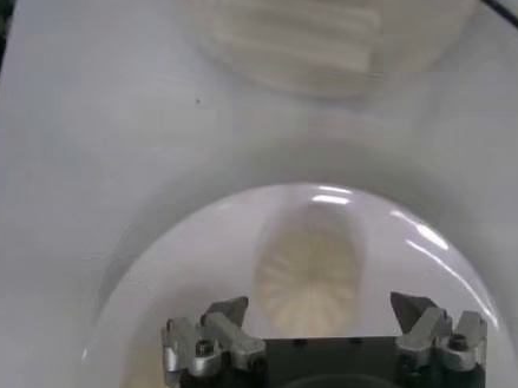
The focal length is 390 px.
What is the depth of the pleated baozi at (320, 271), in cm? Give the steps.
Real span ≈ 8.1 cm
Edge pixels: (255, 271), (360, 271)
Apparent span = 360 − 255 = 105 px
Depth = focal length × real span / apparent span = 390 × 8.1 / 105 = 30.1 cm
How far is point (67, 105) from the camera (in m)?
0.313
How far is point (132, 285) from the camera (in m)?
0.275
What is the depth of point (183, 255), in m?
0.286
